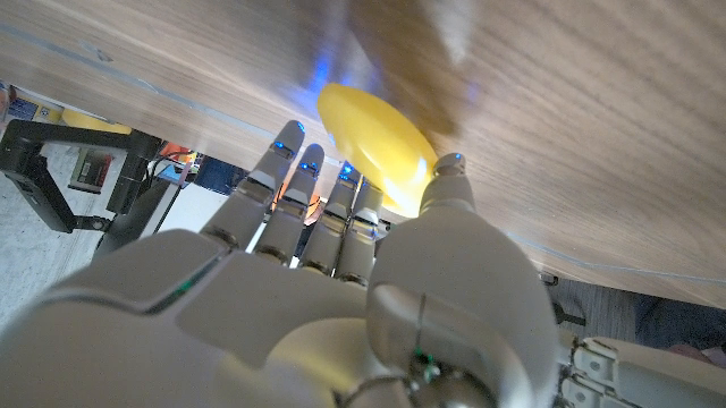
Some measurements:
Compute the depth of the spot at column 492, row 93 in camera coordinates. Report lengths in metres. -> About 0.111 m.
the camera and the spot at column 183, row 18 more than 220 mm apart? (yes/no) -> No.
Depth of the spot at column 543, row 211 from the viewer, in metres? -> About 0.228 m.
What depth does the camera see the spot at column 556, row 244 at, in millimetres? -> About 321 mm.
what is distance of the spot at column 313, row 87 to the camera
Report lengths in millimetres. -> About 149 mm.
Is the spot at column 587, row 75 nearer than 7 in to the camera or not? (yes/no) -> Yes.
